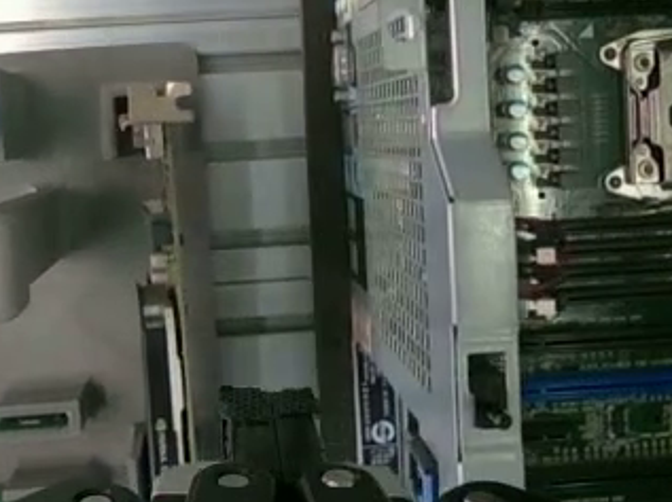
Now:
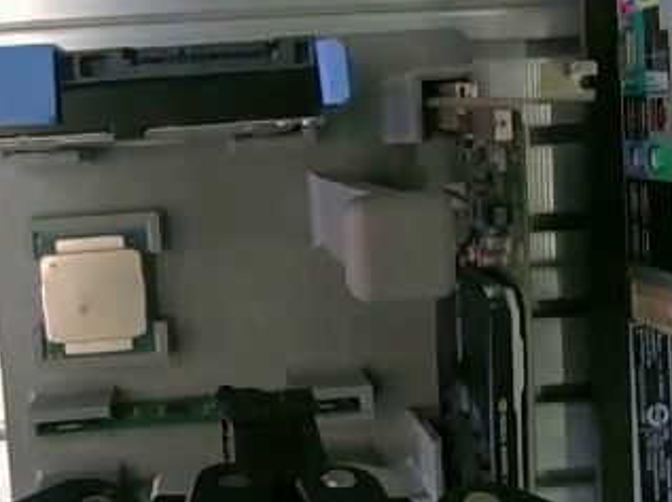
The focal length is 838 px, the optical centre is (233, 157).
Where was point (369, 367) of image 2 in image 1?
[95, 381]
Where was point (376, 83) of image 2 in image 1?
[98, 98]
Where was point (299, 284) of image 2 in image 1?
hidden
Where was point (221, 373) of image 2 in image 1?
out of view
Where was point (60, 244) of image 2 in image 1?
out of view
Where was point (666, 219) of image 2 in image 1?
[363, 236]
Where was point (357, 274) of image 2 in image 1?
out of view
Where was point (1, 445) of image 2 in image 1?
out of view
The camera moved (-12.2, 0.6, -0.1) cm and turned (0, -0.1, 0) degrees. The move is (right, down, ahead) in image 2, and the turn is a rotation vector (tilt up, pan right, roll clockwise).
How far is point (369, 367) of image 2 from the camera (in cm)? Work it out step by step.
Same point in image 1: (95, 381)
Lens distortion: small
With the camera's turn undone = (95, 381) rotated by (0, 0.1, 0) degrees = (97, 381)
Parallax in x = 97 - 369 = -272 px
Pixels from centre = 97 - 233 = -136 px
Depth = (focal length * move right - pixels from centre * move ahead) / parallax = (838 * (-12.2) - (-136) * (-0.1)) / (-272) = (-10223.6 - 13.6) / (-272) = -10237.2 / (-272) = 37.6 cm
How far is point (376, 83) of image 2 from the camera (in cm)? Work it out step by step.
Same point in image 1: (98, 98)
Lens distortion: small
With the camera's turn undone = (98, 98) rotated by (0, 0.1, 0) degrees = (100, 98)
Parallax in x = 100 - 376 = -276 px
Pixels from centre = 100 - 233 = -133 px
Depth = (focal length * move right - pixels from centre * move ahead) / parallax = (838 * (-12.2) - (-133) * (-0.1)) / (-276) = (-10223.6 - 13.3) / (-276) = -10236.9 / (-276) = 37.1 cm
